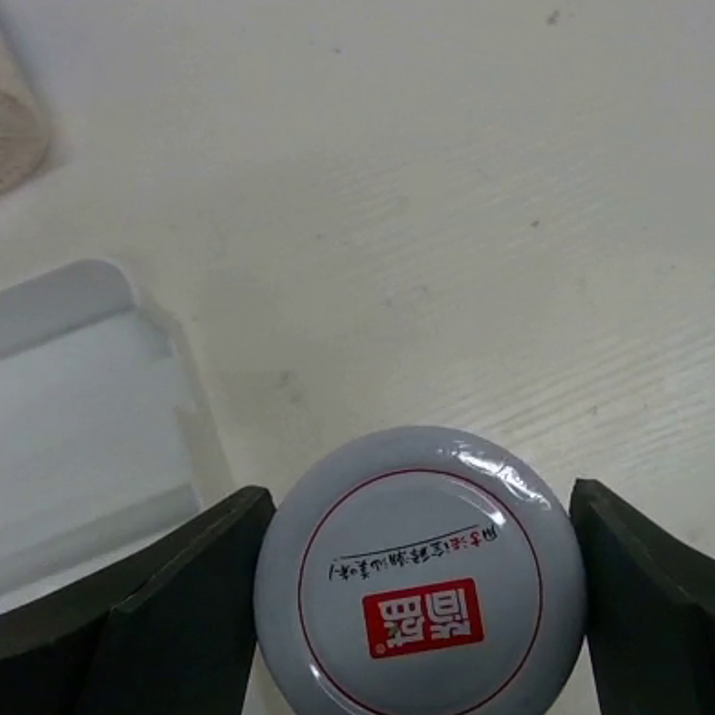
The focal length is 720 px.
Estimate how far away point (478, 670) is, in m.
0.111
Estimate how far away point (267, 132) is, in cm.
27.6
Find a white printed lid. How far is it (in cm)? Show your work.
Location: (419, 575)
Opposite edges: (255, 597), (584, 597)
Span in pixels = 584 - 255 = 329 px
True span ≈ 5.4 cm
Distance = focal length · true span / span in pixels = 720 · 5.4 / 329 = 11.8 cm
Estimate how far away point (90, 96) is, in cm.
28.4
